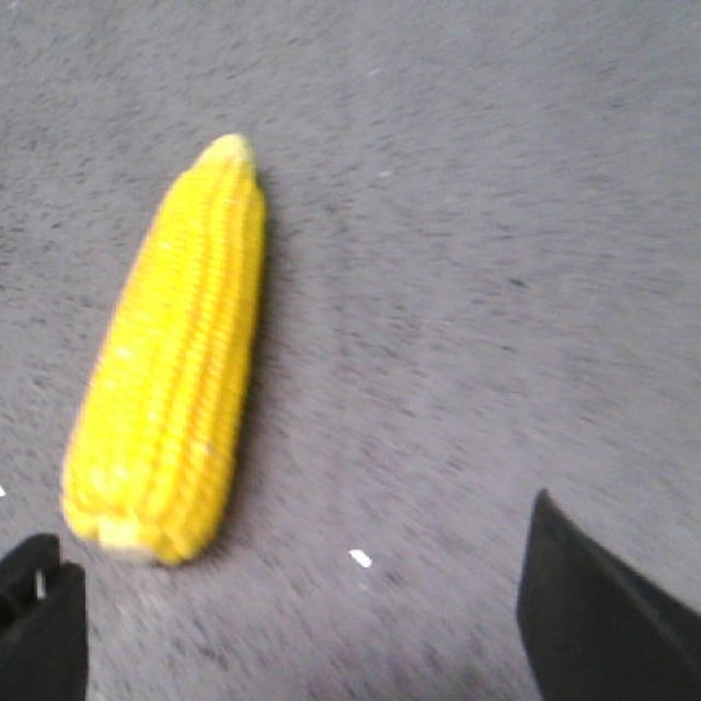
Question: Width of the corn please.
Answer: 48 millimeters

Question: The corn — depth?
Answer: 236 millimeters

